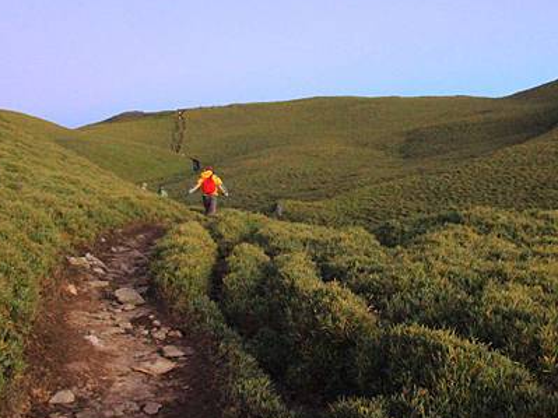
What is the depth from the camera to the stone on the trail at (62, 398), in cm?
677.3
